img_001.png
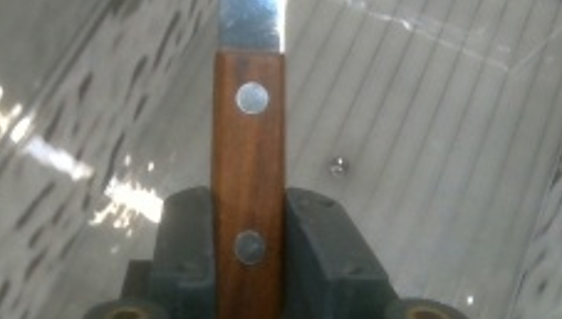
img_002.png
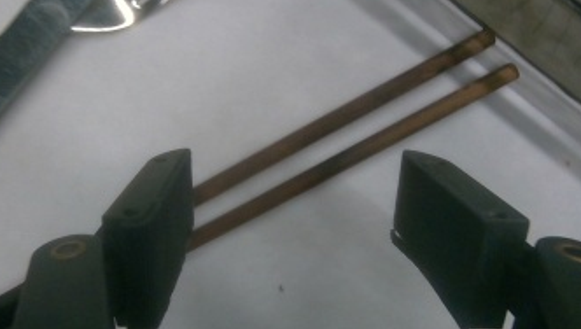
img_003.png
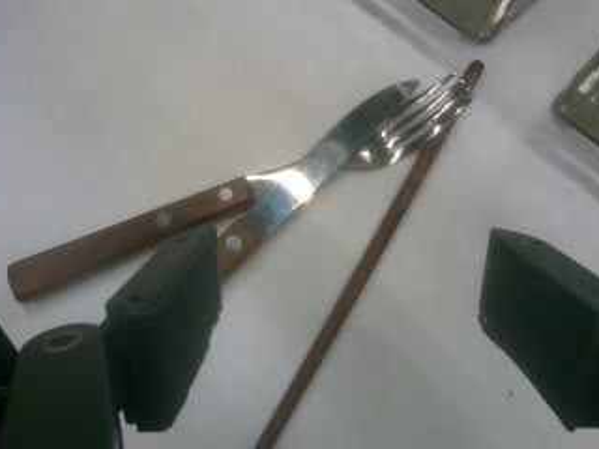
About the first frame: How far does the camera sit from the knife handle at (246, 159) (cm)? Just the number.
8.5

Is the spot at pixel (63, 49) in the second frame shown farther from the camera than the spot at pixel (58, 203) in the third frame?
nope

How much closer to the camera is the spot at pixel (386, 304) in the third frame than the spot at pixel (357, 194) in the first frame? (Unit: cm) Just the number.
4.5

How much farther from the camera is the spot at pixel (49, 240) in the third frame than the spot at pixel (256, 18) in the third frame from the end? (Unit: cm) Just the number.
8.4

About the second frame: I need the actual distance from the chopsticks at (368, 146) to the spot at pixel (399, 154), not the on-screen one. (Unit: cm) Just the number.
1.2

